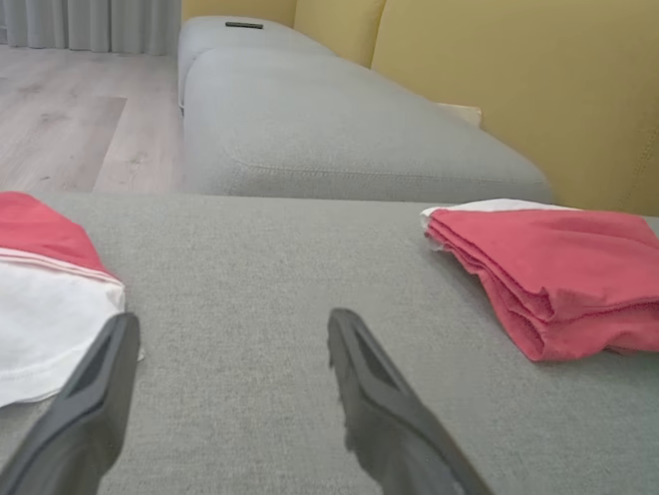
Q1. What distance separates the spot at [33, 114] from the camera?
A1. It's 185.9 centimeters away.

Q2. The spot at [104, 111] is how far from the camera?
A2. Close to 203.2 centimeters.

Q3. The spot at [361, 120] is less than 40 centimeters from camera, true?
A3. no

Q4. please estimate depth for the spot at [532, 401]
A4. The depth is 28.4 centimeters.

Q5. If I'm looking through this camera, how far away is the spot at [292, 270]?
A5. Close to 35.5 centimeters.

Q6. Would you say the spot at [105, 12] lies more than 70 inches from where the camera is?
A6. yes

